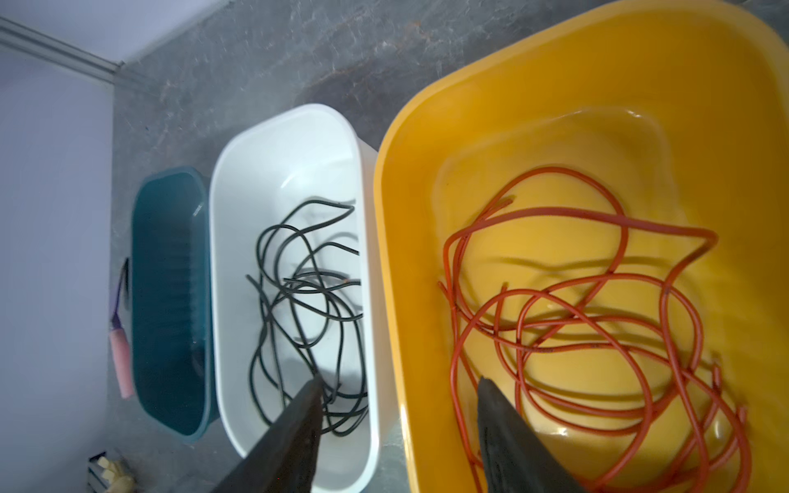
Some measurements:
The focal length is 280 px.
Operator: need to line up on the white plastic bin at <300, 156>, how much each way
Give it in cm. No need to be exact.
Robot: left by 9 centimeters and up by 4 centimeters
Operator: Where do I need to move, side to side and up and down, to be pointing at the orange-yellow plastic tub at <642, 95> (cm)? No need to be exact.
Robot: right by 13 centimeters and up by 8 centimeters
